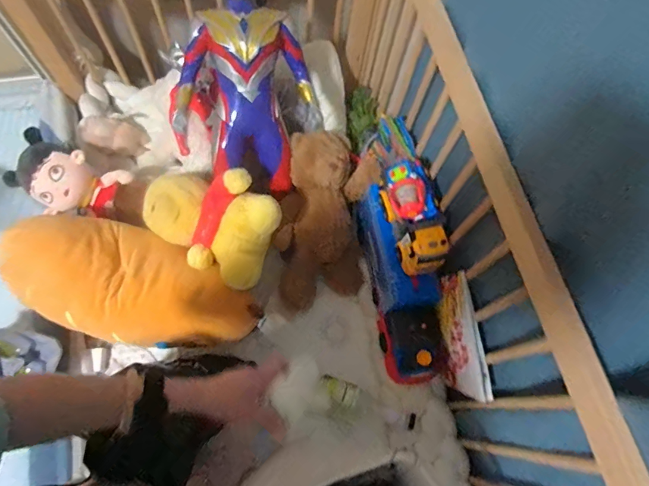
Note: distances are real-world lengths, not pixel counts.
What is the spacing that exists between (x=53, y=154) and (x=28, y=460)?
1.892 ft

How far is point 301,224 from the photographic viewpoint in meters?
0.898

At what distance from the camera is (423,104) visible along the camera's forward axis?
2.661ft

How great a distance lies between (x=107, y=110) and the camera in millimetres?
998

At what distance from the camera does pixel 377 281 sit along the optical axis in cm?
90.4

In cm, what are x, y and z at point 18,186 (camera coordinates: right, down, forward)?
(-66.6, -12.2, 83.9)

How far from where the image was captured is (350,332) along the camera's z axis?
935 millimetres

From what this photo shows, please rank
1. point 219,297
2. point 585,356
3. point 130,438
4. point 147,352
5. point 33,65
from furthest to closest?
point 33,65, point 147,352, point 219,297, point 130,438, point 585,356

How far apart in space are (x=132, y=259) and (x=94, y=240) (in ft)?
0.262

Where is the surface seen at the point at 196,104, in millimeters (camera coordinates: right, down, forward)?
(-288, -311, 896)

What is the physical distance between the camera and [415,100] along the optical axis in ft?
2.719

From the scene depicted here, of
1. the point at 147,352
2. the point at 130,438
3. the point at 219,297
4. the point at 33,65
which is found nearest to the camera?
the point at 130,438

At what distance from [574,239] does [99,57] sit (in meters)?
1.143

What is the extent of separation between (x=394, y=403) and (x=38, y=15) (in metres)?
1.152

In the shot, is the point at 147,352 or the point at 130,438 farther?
the point at 147,352

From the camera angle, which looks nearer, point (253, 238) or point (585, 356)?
point (585, 356)

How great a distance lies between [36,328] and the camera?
2.591 feet

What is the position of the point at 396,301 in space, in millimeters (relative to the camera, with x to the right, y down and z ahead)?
(139, 115, 818)

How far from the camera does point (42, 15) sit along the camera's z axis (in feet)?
2.863

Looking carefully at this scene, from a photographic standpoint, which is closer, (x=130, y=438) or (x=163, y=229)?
(x=130, y=438)

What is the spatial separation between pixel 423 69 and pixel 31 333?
0.913m

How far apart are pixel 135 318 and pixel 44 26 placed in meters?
0.727

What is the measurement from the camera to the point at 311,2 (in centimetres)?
94.0
